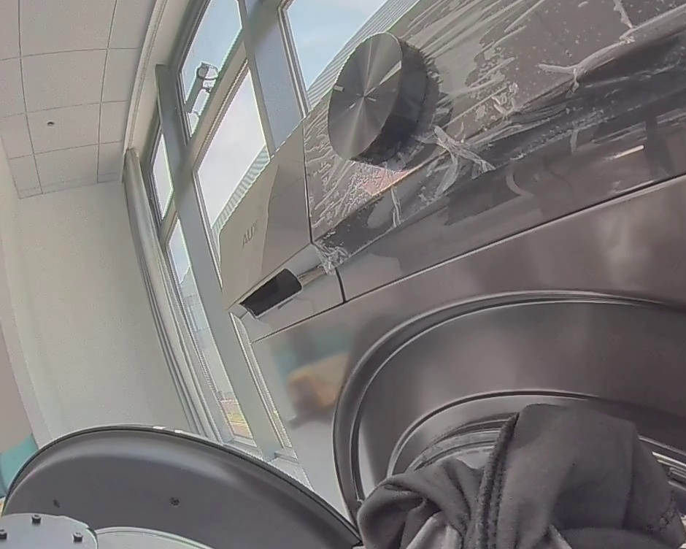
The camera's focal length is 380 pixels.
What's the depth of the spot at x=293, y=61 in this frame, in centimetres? approx. 152.9 cm
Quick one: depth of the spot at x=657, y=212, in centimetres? approx. 8.8 cm
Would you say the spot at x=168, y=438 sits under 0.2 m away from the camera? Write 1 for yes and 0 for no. 0
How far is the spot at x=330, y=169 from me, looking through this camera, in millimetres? approx. 217 mm
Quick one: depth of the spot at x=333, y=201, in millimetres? approx. 214 mm
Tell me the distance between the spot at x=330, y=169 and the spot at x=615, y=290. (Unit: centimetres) approx. 16.1 cm
